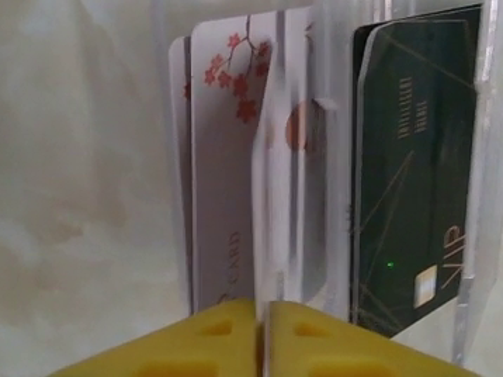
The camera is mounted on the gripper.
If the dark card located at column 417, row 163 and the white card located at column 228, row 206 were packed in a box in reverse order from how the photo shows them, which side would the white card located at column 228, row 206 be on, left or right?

right

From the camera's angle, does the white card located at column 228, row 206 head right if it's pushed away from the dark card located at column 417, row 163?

no

